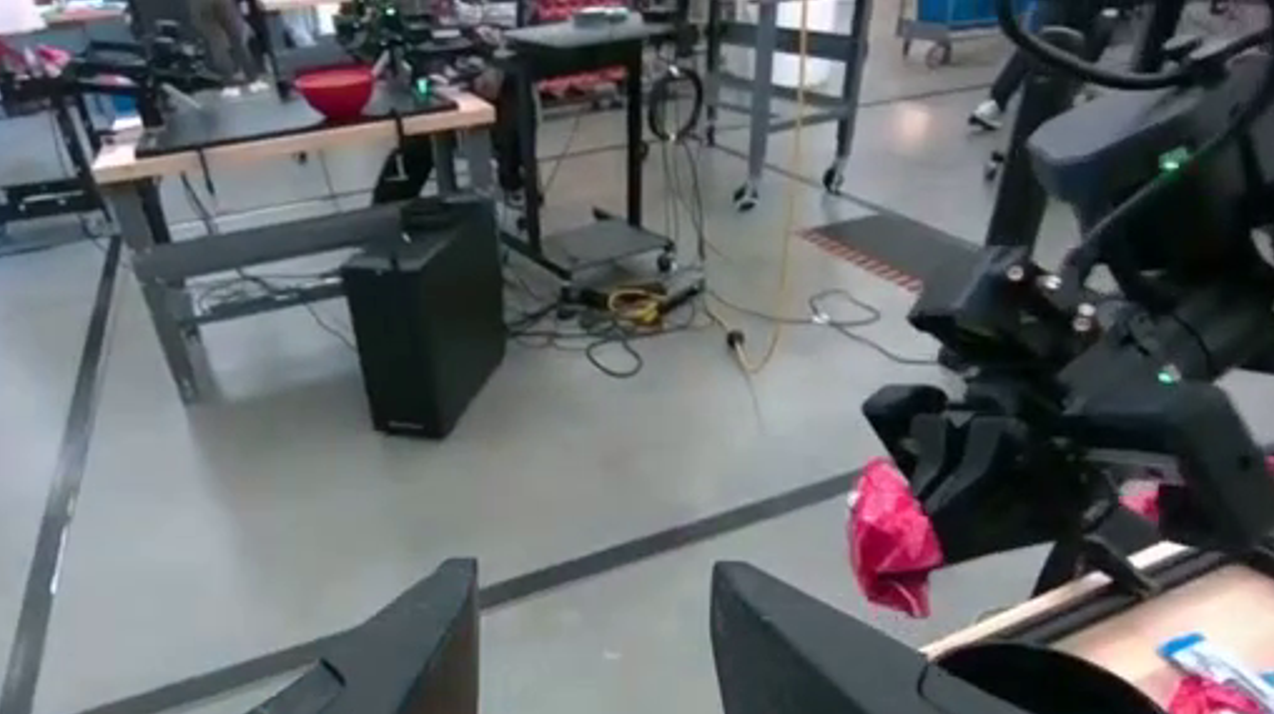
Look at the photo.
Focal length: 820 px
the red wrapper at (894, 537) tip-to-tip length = 6.2 cm
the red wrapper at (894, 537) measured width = 3.6 cm
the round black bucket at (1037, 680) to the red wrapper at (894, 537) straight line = 28.4 cm
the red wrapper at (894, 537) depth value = 33.2 cm
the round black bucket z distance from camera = 52.1 cm
